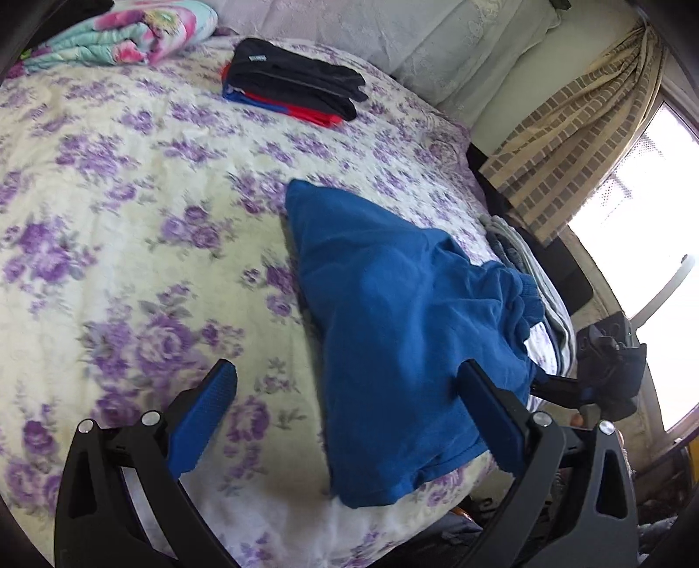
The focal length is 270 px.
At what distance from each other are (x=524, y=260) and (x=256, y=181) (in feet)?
1.964

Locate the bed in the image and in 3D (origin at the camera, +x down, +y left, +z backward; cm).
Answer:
[130,218], at (-4.2, 13.0, -12.0)

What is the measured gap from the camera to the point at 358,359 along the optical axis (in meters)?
0.108

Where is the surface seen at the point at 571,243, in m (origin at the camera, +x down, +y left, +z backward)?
(-0.166, -0.842, -0.733)

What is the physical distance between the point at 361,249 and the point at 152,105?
29.1cm

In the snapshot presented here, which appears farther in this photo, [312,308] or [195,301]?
[312,308]

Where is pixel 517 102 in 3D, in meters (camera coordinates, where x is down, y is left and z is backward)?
(-0.774, -0.717, -0.753)

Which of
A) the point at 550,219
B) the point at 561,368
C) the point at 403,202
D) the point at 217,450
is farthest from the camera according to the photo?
the point at 550,219

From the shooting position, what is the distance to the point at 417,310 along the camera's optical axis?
0.407 feet

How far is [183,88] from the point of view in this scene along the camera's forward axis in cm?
24.2

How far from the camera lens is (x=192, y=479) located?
0.073 metres

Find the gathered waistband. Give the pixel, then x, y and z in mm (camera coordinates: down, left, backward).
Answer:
(519, 301), at (11, -138, -182)

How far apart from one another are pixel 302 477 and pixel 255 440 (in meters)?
0.027

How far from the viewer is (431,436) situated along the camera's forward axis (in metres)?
0.094

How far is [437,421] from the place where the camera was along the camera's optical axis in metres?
0.096

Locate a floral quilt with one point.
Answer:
(127,34)

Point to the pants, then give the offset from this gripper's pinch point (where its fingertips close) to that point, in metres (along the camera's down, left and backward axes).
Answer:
[385,315], offset (-0.023, -0.017, 0.017)

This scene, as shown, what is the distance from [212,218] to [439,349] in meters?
0.159

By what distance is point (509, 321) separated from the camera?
17.5 cm

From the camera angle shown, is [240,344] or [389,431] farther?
[240,344]

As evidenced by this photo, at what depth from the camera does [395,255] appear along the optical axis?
0.132 m
